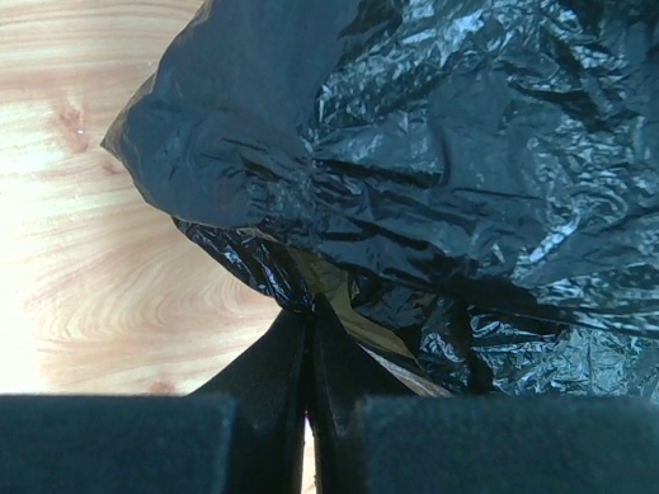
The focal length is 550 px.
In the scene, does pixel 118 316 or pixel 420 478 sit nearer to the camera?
pixel 420 478

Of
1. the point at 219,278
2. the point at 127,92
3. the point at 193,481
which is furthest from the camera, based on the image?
the point at 219,278

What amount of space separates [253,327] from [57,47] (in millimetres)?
209

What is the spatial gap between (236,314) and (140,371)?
69 millimetres

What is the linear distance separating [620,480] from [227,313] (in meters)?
0.340

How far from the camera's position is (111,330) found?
12.96 inches

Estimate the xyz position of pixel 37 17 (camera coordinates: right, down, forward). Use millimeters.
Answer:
(-167, -131, 300)

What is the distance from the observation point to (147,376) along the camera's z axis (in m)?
0.341

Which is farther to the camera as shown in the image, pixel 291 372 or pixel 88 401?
pixel 291 372

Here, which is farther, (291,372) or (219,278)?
(219,278)

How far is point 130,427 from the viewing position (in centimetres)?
3.3

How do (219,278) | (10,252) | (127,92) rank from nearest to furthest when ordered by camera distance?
(10,252) < (127,92) < (219,278)

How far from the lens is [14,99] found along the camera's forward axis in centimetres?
29.8

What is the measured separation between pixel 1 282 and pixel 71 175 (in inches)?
2.81

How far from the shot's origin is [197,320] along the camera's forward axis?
35.2 cm

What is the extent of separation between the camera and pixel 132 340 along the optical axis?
0.335 metres

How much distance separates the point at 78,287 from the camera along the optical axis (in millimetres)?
319

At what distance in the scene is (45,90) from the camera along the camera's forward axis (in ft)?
0.998

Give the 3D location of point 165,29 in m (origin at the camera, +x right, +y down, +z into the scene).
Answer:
(-0.102, -0.135, 0.331)

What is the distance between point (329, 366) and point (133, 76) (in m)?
0.290

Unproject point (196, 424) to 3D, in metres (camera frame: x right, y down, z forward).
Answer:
(-0.008, 0.011, 0.033)

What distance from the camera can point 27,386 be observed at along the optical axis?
12.25 inches

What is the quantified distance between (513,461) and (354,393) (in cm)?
4.9
